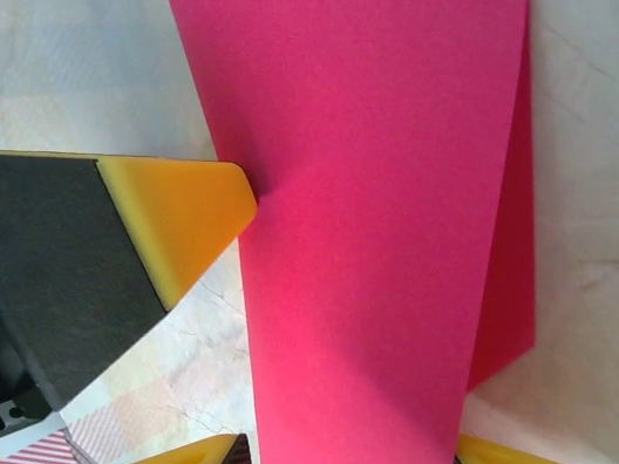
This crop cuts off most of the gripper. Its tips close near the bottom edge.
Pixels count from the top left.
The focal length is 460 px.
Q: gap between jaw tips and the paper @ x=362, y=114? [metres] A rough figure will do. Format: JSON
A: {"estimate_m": 0.07}
